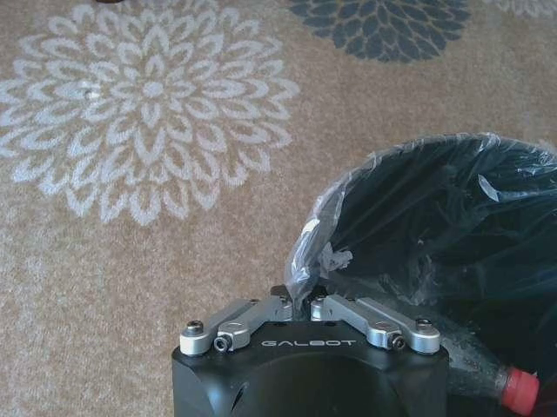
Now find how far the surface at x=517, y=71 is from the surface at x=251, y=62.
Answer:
Approximately 19.1 in.
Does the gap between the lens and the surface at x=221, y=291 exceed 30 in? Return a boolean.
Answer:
false
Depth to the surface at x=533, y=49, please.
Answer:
Estimated at 25.5 in.
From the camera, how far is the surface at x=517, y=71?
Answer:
It's about 24.5 in away.
